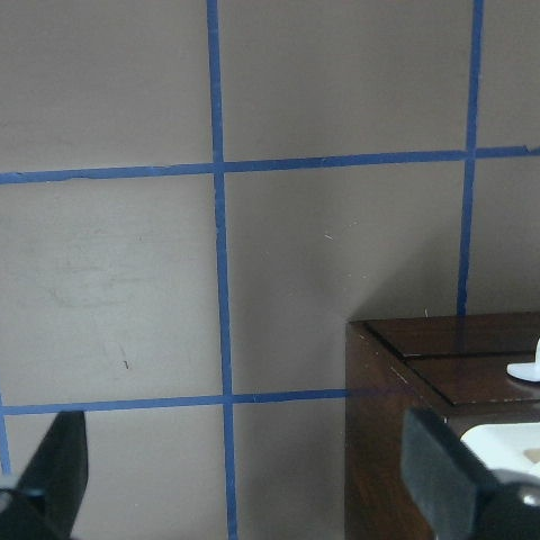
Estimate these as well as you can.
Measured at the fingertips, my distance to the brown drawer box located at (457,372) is 31 centimetres.
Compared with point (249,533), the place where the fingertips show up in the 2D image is higher.
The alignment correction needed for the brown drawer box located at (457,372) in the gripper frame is 19 centimetres to the right and 5 centimetres down.
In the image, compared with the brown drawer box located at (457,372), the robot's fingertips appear lower.
